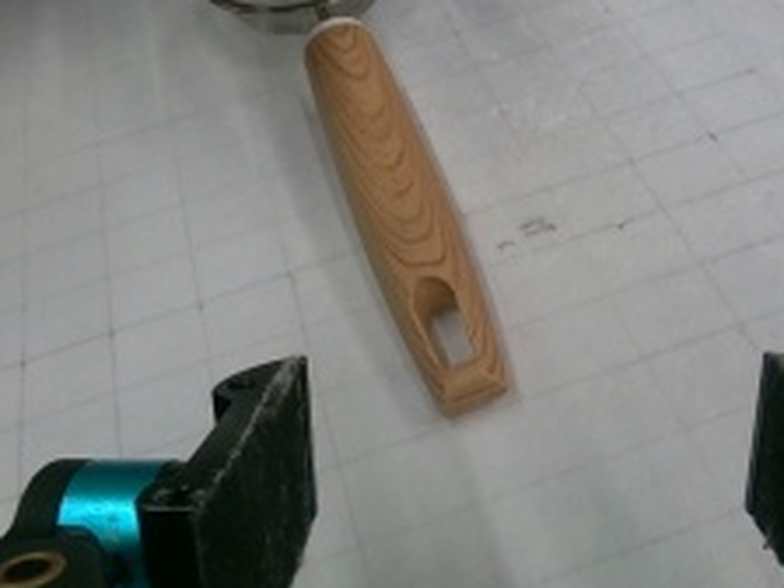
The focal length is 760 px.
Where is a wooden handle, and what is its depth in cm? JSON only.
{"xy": [397, 190], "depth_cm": 17.9}
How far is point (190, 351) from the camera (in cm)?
18.8
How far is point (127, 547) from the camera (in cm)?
7.3
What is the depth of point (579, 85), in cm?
22.3
